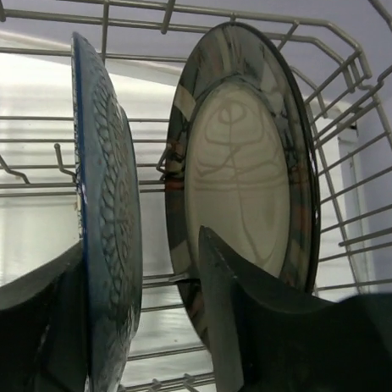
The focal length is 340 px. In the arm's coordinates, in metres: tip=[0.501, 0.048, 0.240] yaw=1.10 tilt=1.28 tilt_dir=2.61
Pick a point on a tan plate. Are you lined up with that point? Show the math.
Tan plate: pixel (247, 182)
Where the gripper would land if lowered straight down: (115, 290)
Error right in the picture ≈ 0.064 m
Error up in the picture ≈ 0.046 m
Picture right, in the arm's axes = (cos(yaw), sin(yaw)) = (cos(1.10), sin(1.10)) = (0.454, 0.891)
Picture up, in the arm's axes = (-sin(yaw), cos(yaw)) = (-0.891, 0.454)
Move = error right · picture right + error up · picture up = 0.064 · (0.454, 0.891) + 0.046 · (-0.891, 0.454) = (-0.012, 0.078) m
Target = tip + move = (0.501, 0.048) + (-0.012, 0.078) = (0.489, 0.126) m
Length of the move = √((-0.012)² + 0.078²) = 0.079 m
Lined up (within 0.02 m)? 0.079 ≥ 0.02, so no
